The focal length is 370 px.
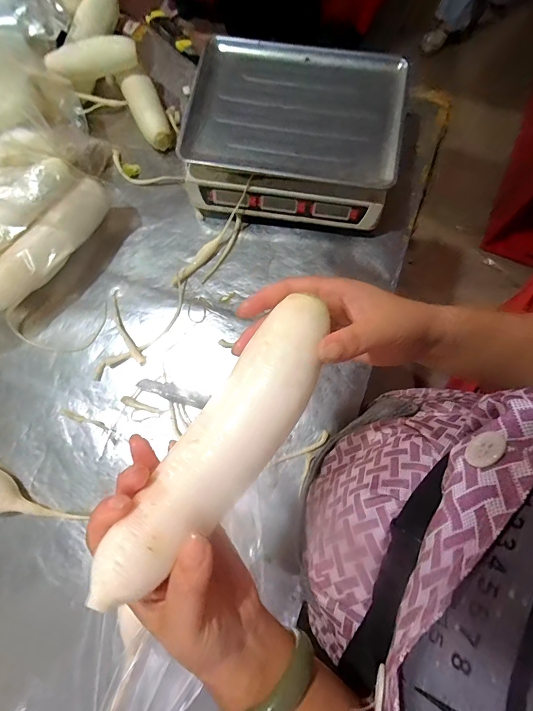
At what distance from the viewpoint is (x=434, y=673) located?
17.3 cm

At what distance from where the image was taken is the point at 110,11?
0.737m

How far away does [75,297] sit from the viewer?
63.9 cm

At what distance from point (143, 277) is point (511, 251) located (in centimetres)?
156.4

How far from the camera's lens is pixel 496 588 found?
0.172 meters

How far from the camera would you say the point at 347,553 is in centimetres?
31.5

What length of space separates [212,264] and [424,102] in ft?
1.653

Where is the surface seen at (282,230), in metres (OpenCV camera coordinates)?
(0.028, -0.223, 0.661)

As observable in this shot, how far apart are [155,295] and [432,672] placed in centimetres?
59.4

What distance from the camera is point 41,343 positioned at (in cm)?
62.1

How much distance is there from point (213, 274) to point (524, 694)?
601 mm

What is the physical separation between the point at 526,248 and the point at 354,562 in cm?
168.1

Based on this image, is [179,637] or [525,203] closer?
[179,637]

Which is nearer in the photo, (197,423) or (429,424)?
(197,423)

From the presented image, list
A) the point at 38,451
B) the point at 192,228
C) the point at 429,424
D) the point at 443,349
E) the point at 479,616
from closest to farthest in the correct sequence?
the point at 479,616 → the point at 443,349 → the point at 429,424 → the point at 38,451 → the point at 192,228

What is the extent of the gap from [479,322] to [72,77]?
2.578ft

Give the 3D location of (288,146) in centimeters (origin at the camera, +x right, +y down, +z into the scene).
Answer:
(3.5, -33.1, 58.9)

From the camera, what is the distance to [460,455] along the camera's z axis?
23.3cm

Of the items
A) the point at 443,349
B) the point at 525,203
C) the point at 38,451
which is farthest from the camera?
the point at 525,203

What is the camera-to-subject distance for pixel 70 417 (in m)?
0.590

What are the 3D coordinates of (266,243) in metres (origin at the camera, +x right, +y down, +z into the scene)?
(0.000, -0.199, 0.658)

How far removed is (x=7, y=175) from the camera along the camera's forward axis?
52.2 centimetres
